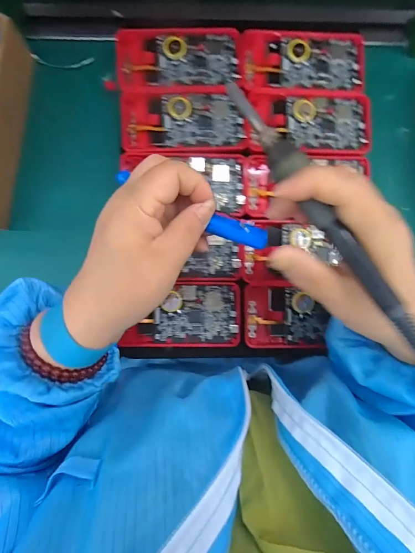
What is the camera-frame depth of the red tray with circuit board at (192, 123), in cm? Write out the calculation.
Edges: (121, 123), (245, 123)
True size across the view ≈ 12.6 cm
Apparent size = 245 - 121 = 124 px
Focal length ≈ 310 px
Depth = focal length × true size / apparent size = 310 × 12.6 / 124 = 31.5 cm
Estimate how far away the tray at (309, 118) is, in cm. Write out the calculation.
Edges: (253, 106), (371, 111)
True size across the view ≈ 11.9 cm
Apparent size = √((371 - 253)² + (111 - 106)²) = 118 px
Depth = focal length × true size / apparent size = 310 × 11.9 / 118 = 31.3 cm
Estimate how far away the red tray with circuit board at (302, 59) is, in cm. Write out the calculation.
Edges: (240, 58), (364, 62)
True size across the view ≈ 13.0 cm
Apparent size = √((364 - 240)² + (62 - 58)²) = 124 px
Depth = focal length × true size / apparent size = 310 × 13.0 / 124 = 32.5 cm
